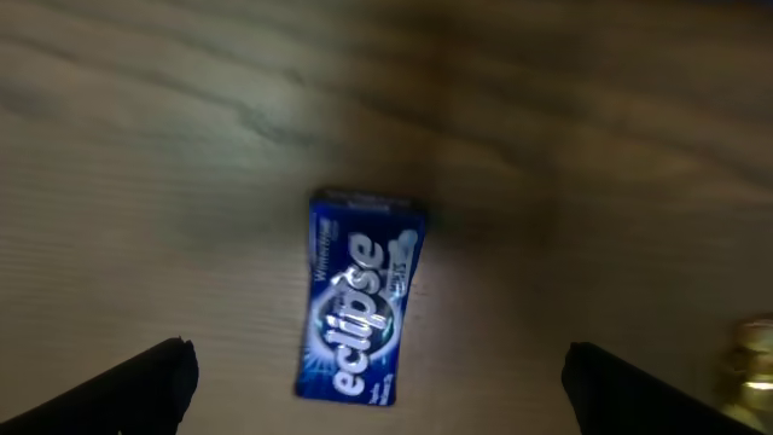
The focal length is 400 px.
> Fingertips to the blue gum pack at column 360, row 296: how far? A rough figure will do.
3 centimetres in a straight line.
